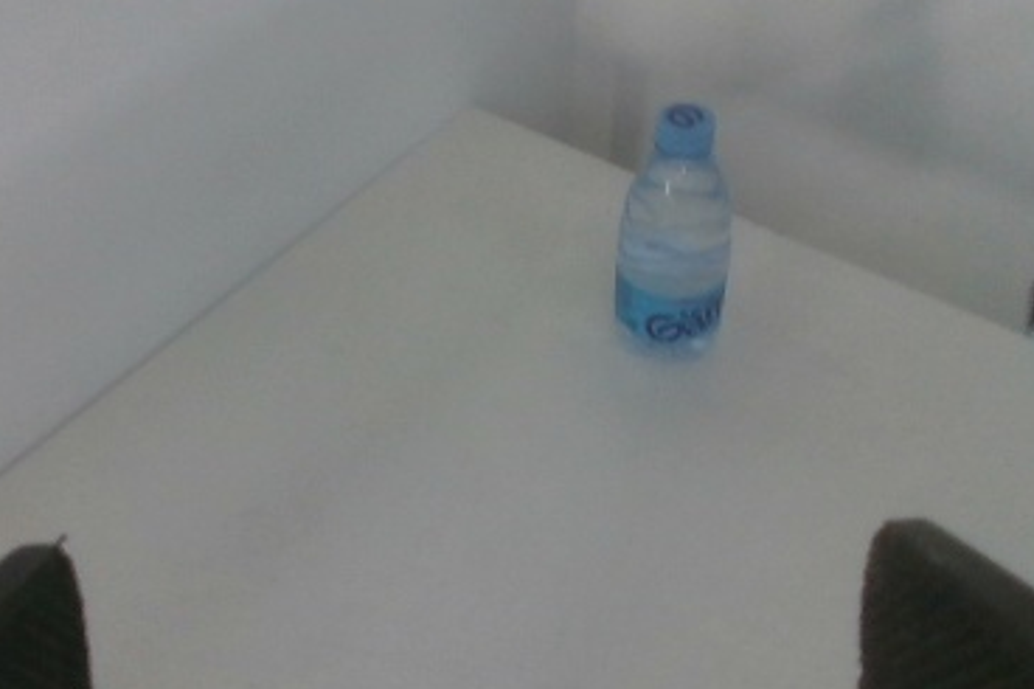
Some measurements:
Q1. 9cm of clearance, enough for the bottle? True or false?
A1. true

